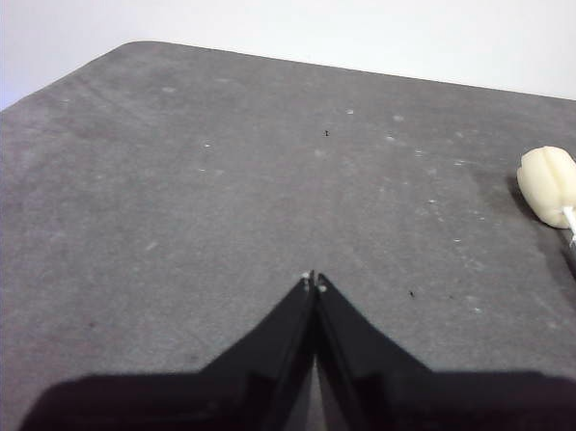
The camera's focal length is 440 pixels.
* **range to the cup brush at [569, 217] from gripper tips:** 0.33 metres.
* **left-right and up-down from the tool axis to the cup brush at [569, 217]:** Right 0.22 metres; down 0.07 metres.
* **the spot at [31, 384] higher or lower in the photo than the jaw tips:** Lower.
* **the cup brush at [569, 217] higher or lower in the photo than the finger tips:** Higher.
